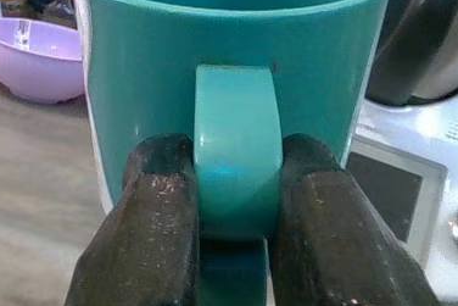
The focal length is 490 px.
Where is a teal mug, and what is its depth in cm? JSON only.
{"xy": [230, 40], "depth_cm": 9.5}
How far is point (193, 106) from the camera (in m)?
0.106
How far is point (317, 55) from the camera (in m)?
0.101
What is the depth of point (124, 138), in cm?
12.5
